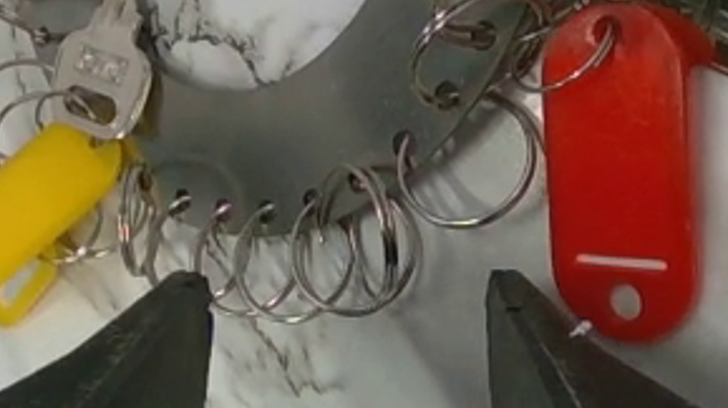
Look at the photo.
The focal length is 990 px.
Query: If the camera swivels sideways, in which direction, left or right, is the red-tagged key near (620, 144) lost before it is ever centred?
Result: left
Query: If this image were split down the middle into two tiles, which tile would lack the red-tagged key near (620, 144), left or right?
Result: left
